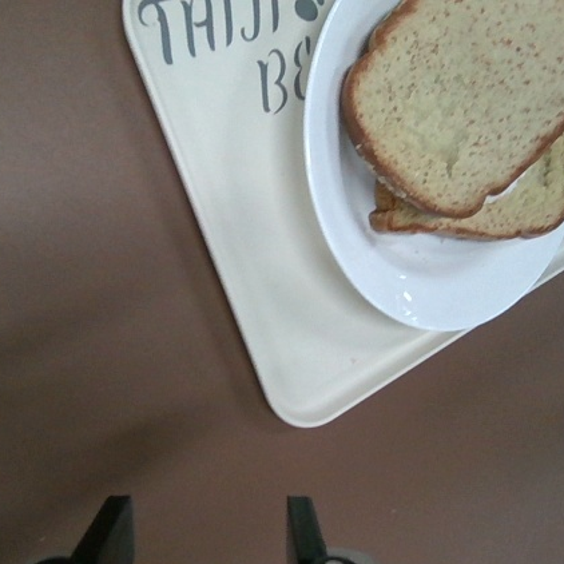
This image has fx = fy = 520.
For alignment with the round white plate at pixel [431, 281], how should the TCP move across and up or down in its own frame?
Right: 13.5 cm; up: 7.6 cm.

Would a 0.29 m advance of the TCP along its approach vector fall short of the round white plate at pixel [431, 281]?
No.

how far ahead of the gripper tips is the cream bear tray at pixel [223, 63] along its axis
~12.4 cm.

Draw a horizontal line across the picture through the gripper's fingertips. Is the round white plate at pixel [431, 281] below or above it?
Above.

